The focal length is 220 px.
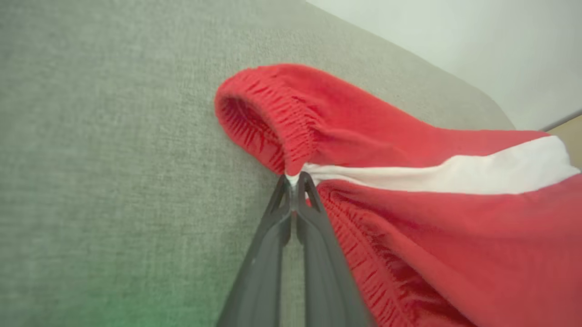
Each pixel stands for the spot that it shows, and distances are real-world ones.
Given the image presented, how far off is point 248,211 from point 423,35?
23.95 inches

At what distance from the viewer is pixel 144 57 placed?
113 mm

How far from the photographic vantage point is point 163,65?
0.116 meters

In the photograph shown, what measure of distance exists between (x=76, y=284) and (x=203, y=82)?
0.106m

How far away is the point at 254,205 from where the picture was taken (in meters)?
0.107

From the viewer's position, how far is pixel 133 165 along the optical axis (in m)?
0.090

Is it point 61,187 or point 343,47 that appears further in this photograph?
point 343,47

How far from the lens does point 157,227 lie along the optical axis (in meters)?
0.086

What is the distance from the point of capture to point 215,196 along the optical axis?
0.100m

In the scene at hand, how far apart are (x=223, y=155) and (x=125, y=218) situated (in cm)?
4.8

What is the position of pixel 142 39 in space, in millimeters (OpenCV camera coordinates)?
(-83, -74, 117)

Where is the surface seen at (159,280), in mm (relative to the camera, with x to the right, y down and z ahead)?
(-49, 40, 80)

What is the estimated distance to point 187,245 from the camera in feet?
0.290

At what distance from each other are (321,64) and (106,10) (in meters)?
0.148

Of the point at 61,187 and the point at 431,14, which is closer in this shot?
the point at 61,187

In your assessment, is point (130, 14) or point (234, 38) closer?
point (130, 14)

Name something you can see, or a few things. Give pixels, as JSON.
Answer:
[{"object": "red cloth", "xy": [454, 236]}]

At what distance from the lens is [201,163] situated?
0.103 m
